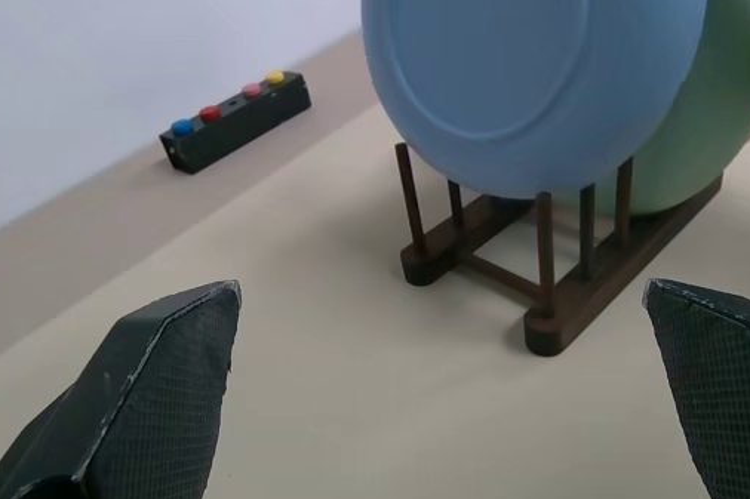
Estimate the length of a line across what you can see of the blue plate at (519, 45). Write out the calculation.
Physical span: about 16.1 cm
Endpoints: (366, 45), (697, 45)
Apparent span = 697 - 366 = 331 px
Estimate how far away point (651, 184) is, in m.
0.338
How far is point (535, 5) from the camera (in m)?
0.235
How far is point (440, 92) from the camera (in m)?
0.290
